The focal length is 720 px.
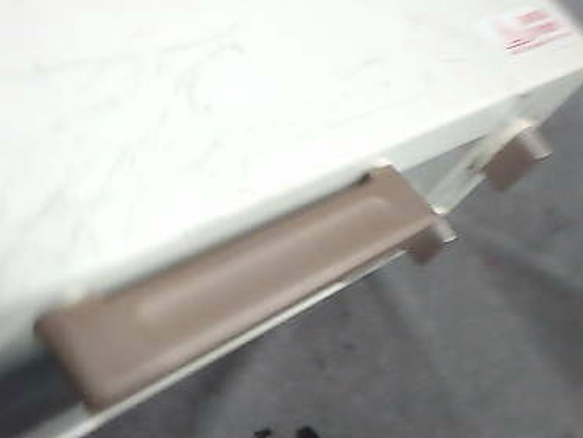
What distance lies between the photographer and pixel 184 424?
369 millimetres

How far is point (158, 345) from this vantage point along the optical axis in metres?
0.179

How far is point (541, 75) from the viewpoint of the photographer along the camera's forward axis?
298mm

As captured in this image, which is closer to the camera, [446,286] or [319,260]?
[319,260]

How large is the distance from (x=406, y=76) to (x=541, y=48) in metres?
0.082

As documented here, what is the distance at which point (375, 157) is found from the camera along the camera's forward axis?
0.238m

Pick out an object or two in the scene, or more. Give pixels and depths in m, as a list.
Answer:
- beige bar handle [237, 283]: 0.199 m

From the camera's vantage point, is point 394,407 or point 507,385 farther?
point 507,385

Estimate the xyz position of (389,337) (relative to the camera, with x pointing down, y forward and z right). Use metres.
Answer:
(0.076, 0.457, 0.063)

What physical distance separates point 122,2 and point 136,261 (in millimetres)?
89

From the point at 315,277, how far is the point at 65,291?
2.88 inches

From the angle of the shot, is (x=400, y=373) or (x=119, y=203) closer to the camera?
(x=119, y=203)

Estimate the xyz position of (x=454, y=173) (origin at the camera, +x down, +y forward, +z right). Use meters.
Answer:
(-0.022, 0.346, 0.078)

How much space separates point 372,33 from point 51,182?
13.8 cm

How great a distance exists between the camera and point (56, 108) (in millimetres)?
192

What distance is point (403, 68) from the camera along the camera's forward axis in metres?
0.264

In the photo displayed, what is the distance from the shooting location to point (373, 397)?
426 millimetres

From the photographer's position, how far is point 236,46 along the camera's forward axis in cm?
23.4
